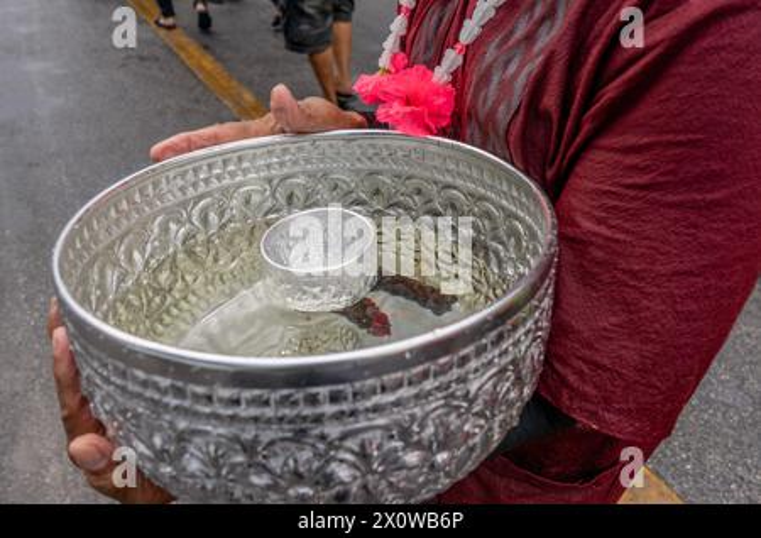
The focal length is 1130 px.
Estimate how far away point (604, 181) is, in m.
0.695
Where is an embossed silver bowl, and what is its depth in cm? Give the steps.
Position in the image: (303, 398)
Opposite edges: (70, 327), (547, 320)
Span in the image = √((547 - 70)² + (327 - 320)²) = 477 px
Actual span ≈ 26.2 cm
Depth = focal length · actual span / span in the image = 1130 · 26.2 / 477 = 62.1 cm
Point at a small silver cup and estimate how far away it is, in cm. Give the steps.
Position in the image: (320, 259)
Opposite edges: (268, 271), (376, 246)
Span in the image = √((376 - 268)² + (271 - 246)²) = 111 px
Actual span ≈ 7.6 cm
Depth = focal length · actual span / span in the image = 1130 · 7.6 / 111 = 77.4 cm
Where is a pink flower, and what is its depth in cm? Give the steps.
Position in the image: (408, 98)
Opposite edges: (359, 78), (450, 115)
Span in the image = √((450 - 359)² + (115 - 78)²) = 98 px
Actual span ≈ 7.1 cm
Depth = focal length · actual span / span in the image = 1130 · 7.1 / 98 = 81.9 cm
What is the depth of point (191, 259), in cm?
81.2
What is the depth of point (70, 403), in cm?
72.4
